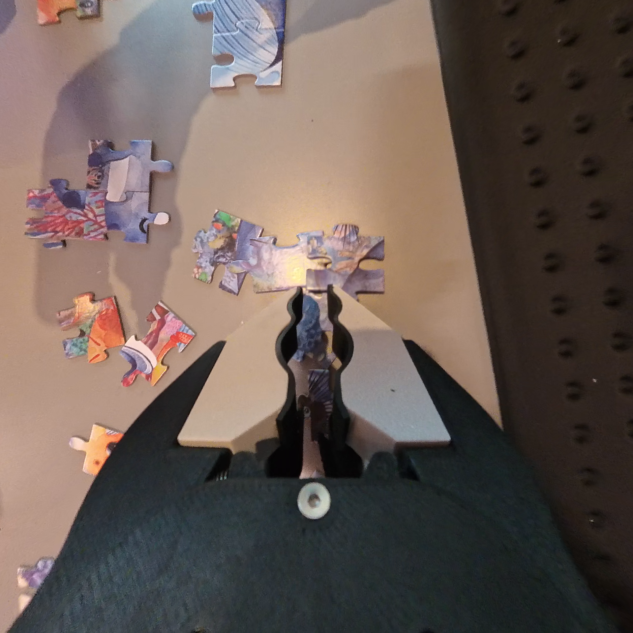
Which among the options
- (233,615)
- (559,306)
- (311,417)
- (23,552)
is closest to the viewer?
(233,615)

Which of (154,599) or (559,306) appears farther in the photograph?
(559,306)

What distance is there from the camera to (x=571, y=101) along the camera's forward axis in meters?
0.130

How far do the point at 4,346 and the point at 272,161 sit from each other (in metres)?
0.233

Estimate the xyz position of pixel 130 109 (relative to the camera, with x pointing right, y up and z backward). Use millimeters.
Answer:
(-126, 140, -179)

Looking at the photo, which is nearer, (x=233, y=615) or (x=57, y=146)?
(x=233, y=615)

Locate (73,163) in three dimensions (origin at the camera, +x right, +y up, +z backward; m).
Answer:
(-0.169, 0.106, -0.184)

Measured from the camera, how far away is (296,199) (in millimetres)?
167

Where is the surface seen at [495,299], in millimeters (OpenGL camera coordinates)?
(99, 9, -147)

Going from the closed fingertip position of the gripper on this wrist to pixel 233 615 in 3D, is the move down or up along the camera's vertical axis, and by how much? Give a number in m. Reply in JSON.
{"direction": "down", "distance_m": 0.058}

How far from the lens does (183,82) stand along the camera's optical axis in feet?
0.573

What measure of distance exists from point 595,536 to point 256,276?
225mm

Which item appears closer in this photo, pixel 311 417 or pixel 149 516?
pixel 149 516

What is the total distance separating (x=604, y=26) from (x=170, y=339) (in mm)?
288

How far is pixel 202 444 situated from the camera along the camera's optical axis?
2.47 inches

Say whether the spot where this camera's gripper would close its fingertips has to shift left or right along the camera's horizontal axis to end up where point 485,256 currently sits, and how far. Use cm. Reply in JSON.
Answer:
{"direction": "right", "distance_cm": 9.4}

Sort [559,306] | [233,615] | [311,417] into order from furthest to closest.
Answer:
1. [311,417]
2. [559,306]
3. [233,615]

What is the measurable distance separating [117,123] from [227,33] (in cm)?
9.4

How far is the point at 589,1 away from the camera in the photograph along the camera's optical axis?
0.129m

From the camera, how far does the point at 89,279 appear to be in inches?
7.31

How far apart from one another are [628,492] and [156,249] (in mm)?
295

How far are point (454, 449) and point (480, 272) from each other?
125mm

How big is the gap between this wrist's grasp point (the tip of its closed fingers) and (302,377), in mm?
58

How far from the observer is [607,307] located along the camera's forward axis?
0.129 metres

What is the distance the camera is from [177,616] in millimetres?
37

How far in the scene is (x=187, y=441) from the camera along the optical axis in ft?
0.207

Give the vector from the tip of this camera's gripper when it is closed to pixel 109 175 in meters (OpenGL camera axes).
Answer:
(-0.141, 0.081, -0.029)
